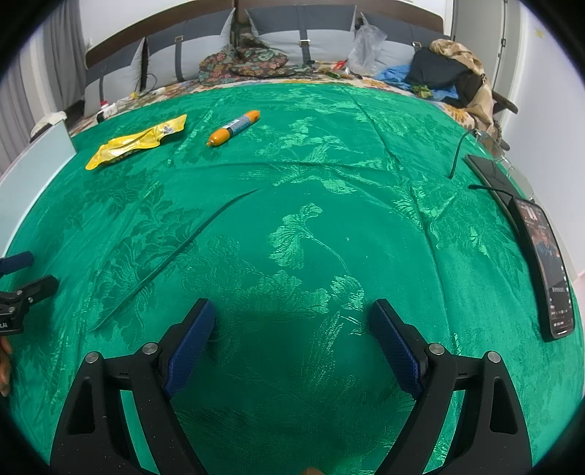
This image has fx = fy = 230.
Does the spot at (280, 144) or the spot at (122, 115) sit farther from the camera?
=> the spot at (122, 115)
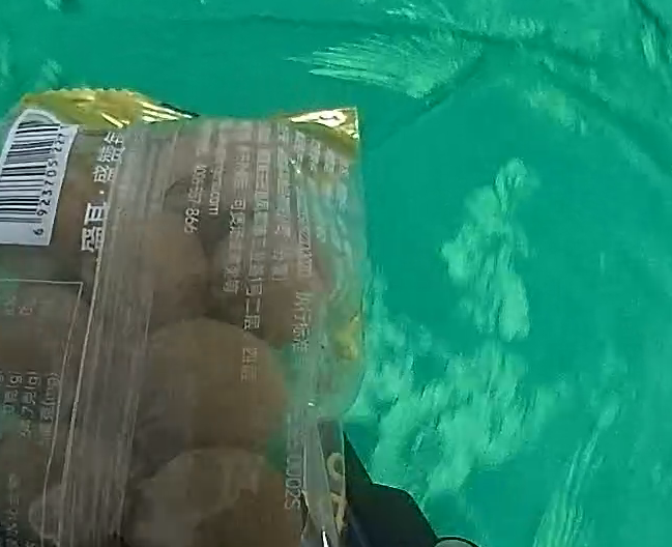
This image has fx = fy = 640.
Does the spot at (265, 509) or the spot at (527, 536) sit farther from the camera?
=> the spot at (527, 536)
